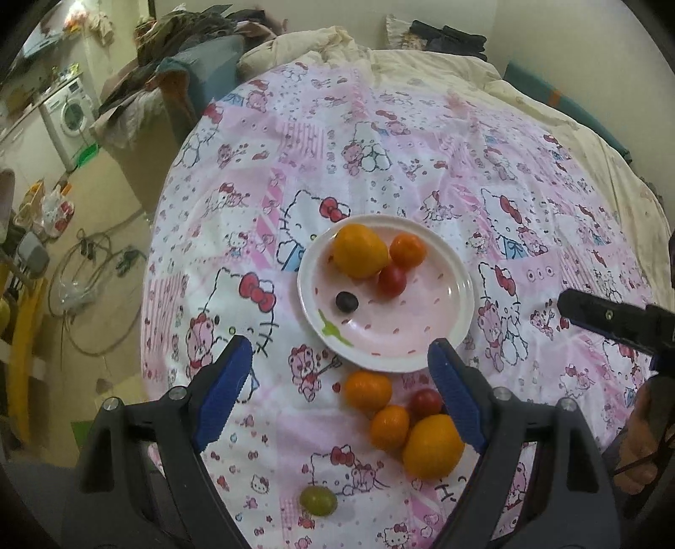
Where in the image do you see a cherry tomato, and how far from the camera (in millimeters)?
(392, 281), 281 millimeters

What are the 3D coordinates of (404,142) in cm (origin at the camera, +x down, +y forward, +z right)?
(-25.2, 45.8, 13.0)

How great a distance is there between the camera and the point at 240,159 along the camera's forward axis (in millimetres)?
367

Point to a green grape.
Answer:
(317,501)

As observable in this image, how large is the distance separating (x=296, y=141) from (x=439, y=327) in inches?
14.38

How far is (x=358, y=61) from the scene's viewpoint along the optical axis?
2.222ft

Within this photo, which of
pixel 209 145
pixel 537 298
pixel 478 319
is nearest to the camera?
pixel 478 319

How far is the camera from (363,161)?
0.39 meters

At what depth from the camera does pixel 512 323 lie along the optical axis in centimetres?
27.9

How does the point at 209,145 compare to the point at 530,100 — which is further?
the point at 530,100

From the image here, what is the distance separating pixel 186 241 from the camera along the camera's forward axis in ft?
0.99

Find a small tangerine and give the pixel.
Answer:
(407, 251)

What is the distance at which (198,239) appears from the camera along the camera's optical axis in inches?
11.67

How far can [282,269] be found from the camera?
0.28 meters

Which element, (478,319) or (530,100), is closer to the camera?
(478,319)

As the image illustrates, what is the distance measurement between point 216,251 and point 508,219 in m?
0.44

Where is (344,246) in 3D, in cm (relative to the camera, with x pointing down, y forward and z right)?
(-2.6, 27.2, 0.6)

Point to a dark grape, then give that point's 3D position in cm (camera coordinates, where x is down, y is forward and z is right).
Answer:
(346, 302), at (3.3, 27.0, 0.8)

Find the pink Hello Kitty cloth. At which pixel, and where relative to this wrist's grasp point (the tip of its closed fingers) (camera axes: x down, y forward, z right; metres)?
(422,169), offset (-0.212, 0.284, 0.147)

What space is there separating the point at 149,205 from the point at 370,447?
97.4 centimetres

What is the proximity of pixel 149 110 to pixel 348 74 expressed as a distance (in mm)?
530

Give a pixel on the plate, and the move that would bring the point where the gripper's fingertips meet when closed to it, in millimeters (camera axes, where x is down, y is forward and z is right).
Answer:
(457, 314), offset (14, 137, 133)

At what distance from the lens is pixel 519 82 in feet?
2.86
